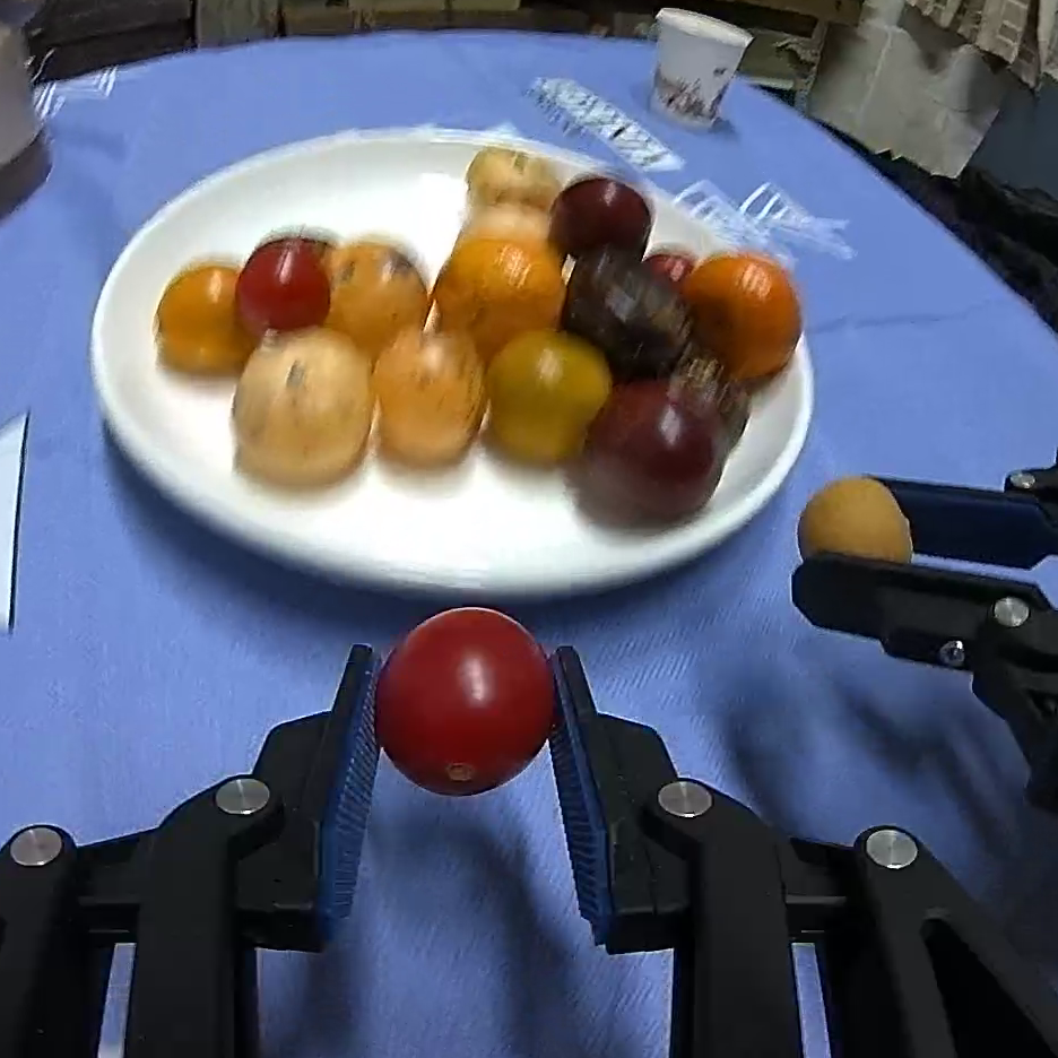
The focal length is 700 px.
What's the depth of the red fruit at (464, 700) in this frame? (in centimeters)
10.0 centimeters
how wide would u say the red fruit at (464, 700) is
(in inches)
1.1 inches
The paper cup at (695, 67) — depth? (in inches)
16.7 inches
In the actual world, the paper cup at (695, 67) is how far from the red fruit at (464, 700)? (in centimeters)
50.3 centimeters
